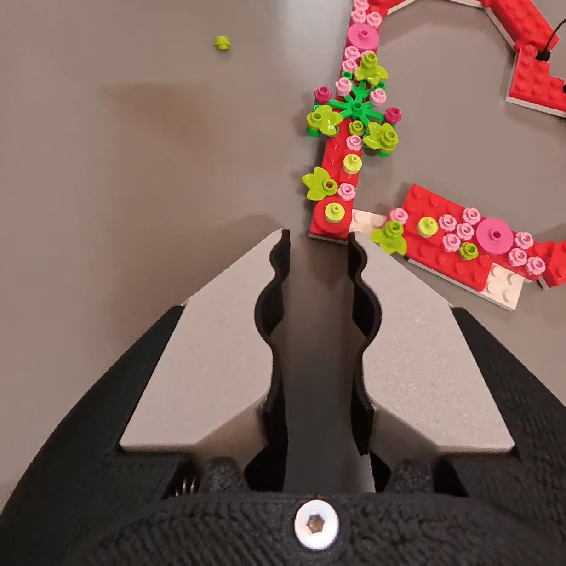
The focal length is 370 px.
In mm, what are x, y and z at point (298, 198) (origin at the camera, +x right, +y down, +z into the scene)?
(8, -38, 164)

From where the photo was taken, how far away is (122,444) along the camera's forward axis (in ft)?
0.226

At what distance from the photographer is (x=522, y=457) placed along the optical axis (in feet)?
0.195

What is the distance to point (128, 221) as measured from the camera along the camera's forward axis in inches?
6.44

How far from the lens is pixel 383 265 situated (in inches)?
4.30

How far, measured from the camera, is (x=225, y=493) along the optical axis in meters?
0.059

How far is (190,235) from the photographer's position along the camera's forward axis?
161 millimetres

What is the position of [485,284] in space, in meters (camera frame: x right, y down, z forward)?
(0.085, 0.000, 0.146)

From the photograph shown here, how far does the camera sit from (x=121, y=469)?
0.065 meters

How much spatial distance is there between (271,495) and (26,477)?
0.041 meters

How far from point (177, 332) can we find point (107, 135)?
125mm

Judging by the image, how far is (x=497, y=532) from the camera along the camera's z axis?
48mm

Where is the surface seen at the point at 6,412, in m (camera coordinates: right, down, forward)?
(-0.098, 0.046, 0.147)

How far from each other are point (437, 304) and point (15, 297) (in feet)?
0.517

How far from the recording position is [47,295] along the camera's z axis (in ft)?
0.516

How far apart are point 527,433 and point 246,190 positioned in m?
0.137
